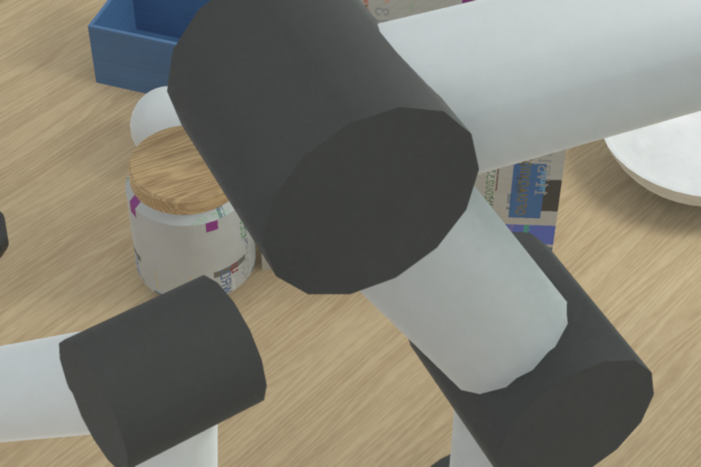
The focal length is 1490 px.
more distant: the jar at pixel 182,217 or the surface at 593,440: The jar at pixel 182,217
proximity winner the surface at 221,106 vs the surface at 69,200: The surface at 221,106
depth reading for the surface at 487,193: 103cm
